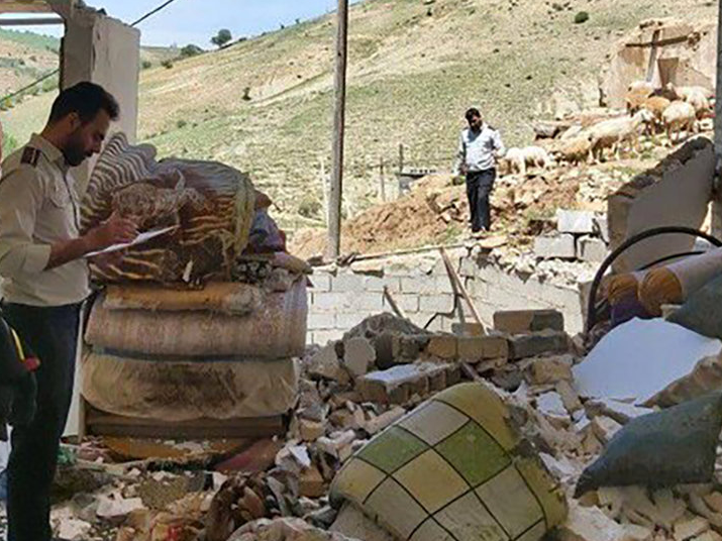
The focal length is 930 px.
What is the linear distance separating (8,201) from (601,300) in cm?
355

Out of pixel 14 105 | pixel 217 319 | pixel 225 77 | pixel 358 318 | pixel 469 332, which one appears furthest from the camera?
pixel 225 77

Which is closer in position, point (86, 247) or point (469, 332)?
point (86, 247)

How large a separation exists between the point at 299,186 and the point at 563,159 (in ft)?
19.1

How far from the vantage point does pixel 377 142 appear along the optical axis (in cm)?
2060

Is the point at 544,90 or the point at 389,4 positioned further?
the point at 389,4

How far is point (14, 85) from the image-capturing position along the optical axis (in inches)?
621

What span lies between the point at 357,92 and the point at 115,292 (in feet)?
70.1

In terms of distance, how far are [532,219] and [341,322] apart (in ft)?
9.61

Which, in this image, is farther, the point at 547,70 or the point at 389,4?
the point at 389,4

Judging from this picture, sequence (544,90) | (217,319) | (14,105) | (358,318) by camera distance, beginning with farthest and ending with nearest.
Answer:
1. (544,90)
2. (14,105)
3. (358,318)
4. (217,319)

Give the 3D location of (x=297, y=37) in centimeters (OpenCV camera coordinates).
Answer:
(-224, -818, 3261)

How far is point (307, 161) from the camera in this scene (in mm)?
19294

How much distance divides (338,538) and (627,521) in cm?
103

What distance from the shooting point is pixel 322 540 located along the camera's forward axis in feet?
8.71

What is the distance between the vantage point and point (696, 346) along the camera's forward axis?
4.23 meters

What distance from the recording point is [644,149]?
13.4m

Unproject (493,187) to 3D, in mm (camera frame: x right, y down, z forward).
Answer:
(1701, -1075, 12081)

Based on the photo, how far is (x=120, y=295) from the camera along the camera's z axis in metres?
3.89

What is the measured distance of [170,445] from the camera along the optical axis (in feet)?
13.0

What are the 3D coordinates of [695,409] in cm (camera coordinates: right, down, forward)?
(113, 47, 320)

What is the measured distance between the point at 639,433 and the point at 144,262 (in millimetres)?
2044

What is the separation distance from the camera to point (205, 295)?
12.7ft
